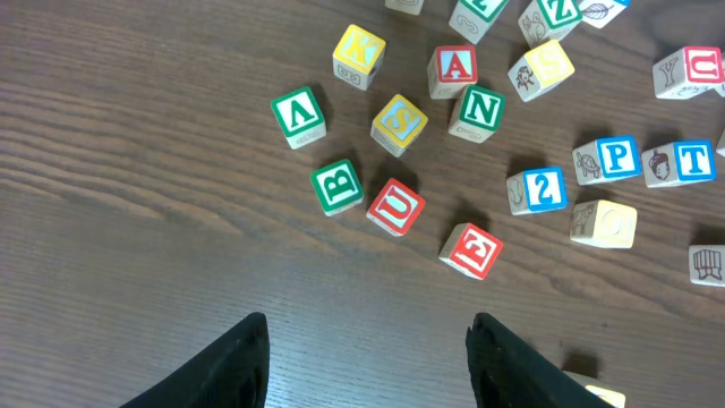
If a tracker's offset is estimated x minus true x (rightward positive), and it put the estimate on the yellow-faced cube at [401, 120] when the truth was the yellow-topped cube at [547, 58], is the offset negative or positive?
Negative.
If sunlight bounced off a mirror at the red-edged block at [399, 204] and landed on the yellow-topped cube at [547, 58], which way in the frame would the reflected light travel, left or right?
Right.
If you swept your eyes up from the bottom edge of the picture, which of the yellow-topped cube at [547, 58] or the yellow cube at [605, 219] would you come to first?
The yellow cube.
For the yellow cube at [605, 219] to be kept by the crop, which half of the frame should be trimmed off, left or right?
Left.
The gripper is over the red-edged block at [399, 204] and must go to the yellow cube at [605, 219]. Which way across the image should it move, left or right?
Right.
